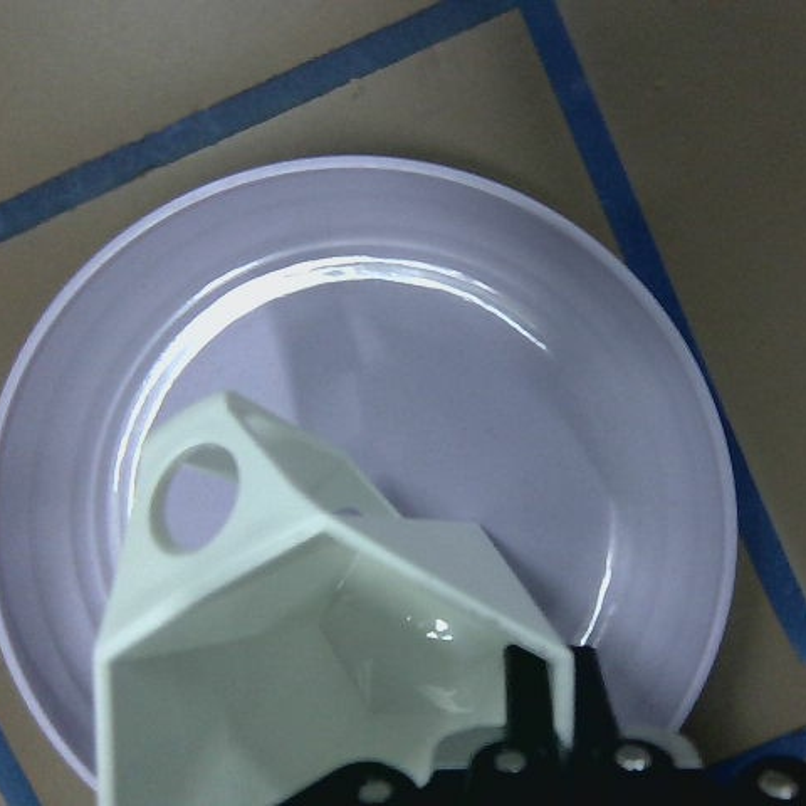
Please tell me if, in the camera image, the end effector must shift up or down to be aimed at the plate @ (402,306). up
Compute the lateral displacement of the plate @ (402,306) from the center of the fingertips. Measure in cm. 3.9 cm to the left
tcp to the plate @ (402,306) along the approach axis, how far
Measure in cm. 6.5 cm
